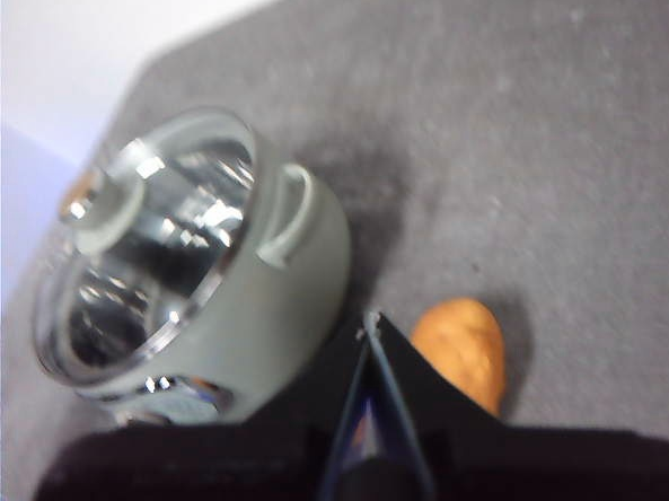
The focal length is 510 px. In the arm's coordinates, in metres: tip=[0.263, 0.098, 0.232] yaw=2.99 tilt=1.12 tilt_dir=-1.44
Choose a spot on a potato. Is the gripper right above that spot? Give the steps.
Potato: at (463, 349)
Going straight down, the gripper lands at: (563, 495)
Gap right in the image: about -0.030 m
Gap up in the image: about 0.071 m
Image right, in the arm's axes = (cos(yaw), sin(yaw)) = (cos(2.99), sin(2.99)) = (-0.989, 0.151)
Image up, in the arm's axes = (-sin(yaw), cos(yaw)) = (-0.151, -0.989)
Move = gap right * image right + gap up * image up = -0.030 * (-0.989, 0.151) + 0.071 * (-0.151, -0.989) = (0.019, -0.075) m
Target = tip + move = (0.263, 0.098) + (0.019, -0.075) = (0.282, 0.023) m
Length of the move = sqrt(0.019^2 + (-0.075)^2) = 0.077 m
Lined up (within 0.02 m)? 0.077 >= 0.02, so no
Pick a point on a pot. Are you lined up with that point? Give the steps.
Pot: at (216, 287)
Going straight down, the gripper lands at: (563, 495)
Gap right in the image: about -0.159 m
Gap up in the image: about 0.108 m
Image right, in the arm's axes = (cos(yaw), sin(yaw)) = (cos(2.99), sin(2.99)) = (-0.989, 0.151)
Image up, in the arm's axes = (-sin(yaw), cos(yaw)) = (-0.151, -0.989)
Move = gap right * image right + gap up * image up = -0.159 * (-0.989, 0.151) + 0.108 * (-0.151, -0.989) = (0.141, -0.131) m
Target = tip + move = (0.263, 0.098) + (0.141, -0.131) = (0.404, -0.033) m
Length of the move = sqrt(0.141^2 + (-0.131)^2) = 0.192 m
Lined up (within 0.02 m)? 0.192 >= 0.02, so no
